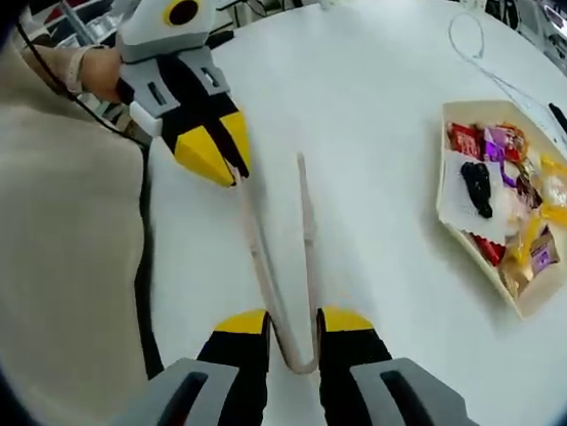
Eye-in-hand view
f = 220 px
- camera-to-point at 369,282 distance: 0.144 meters
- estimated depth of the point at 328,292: 0.151 meters
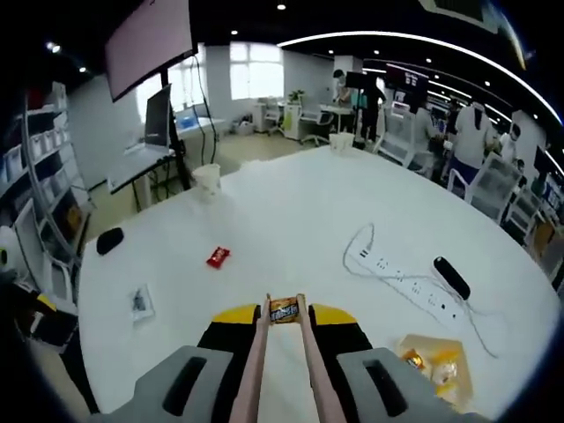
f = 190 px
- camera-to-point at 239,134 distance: 4.319 meters
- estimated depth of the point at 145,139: 0.639 meters
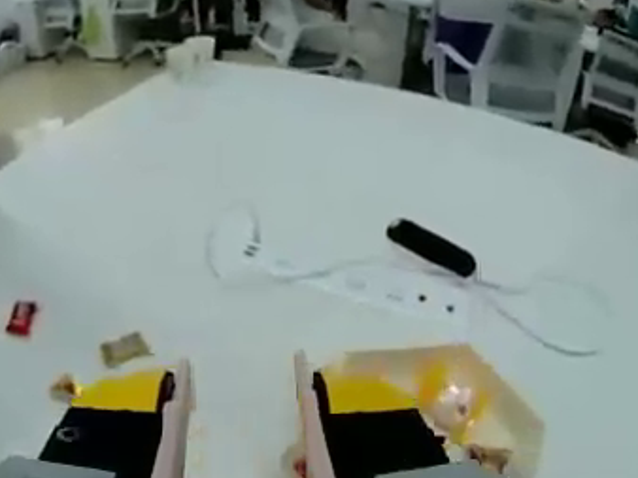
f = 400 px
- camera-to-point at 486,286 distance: 0.447 meters
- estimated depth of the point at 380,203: 0.550 meters
